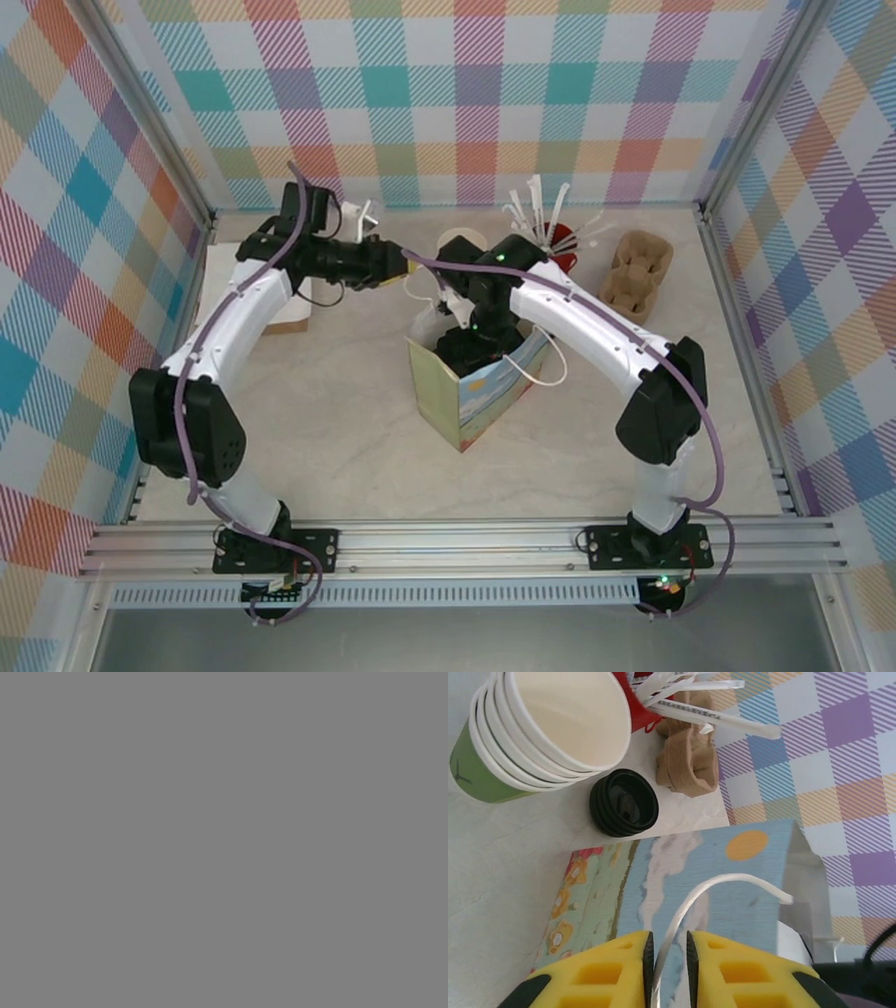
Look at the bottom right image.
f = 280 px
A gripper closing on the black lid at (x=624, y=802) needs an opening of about 97 millimeters.
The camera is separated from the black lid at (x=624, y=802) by 379 millimeters.
